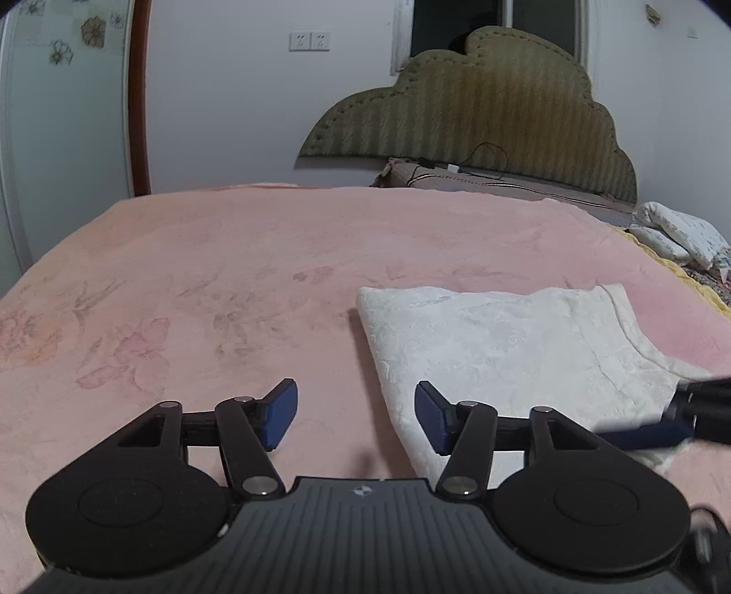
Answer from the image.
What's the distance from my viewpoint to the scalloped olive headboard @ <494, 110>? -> 132.4 centimetres.
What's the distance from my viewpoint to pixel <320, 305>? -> 33.2 centimetres.
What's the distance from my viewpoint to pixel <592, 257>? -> 52.3 centimetres.
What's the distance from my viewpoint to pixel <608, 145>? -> 143.7 centimetres.
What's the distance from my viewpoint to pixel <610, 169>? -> 151.9 centimetres.
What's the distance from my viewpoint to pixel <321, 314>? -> 31.8 centimetres.
